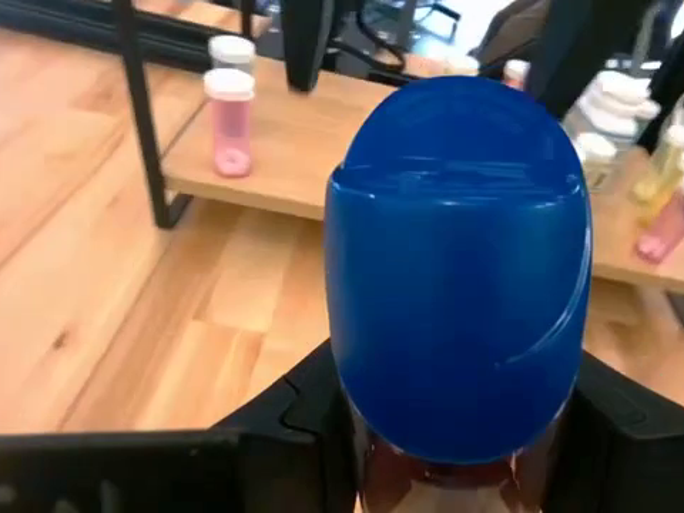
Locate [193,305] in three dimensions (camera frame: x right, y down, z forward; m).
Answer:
(-0.088, 0.030, 0.287)

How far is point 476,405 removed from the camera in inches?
2.38

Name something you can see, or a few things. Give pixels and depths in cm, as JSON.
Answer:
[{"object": "blue cap", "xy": [458, 244], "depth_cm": 5.6}]

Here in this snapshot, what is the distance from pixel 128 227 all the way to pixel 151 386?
0.407 ft

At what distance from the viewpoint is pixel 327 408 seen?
0.066m

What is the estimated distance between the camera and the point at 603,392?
64 mm

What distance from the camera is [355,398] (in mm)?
65

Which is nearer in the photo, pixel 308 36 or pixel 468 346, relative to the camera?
pixel 468 346

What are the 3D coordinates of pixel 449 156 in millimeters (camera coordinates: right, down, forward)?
(16, -15, 68)

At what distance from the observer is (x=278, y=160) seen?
1.068 ft

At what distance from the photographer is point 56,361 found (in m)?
0.252

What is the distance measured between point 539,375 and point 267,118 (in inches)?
13.15

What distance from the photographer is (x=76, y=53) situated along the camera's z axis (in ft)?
1.566

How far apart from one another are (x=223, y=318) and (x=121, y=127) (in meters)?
0.218

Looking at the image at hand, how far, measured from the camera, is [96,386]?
0.803ft

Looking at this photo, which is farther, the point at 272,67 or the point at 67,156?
the point at 272,67

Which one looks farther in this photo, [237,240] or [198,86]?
[198,86]

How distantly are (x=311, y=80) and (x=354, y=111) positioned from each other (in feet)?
1.033
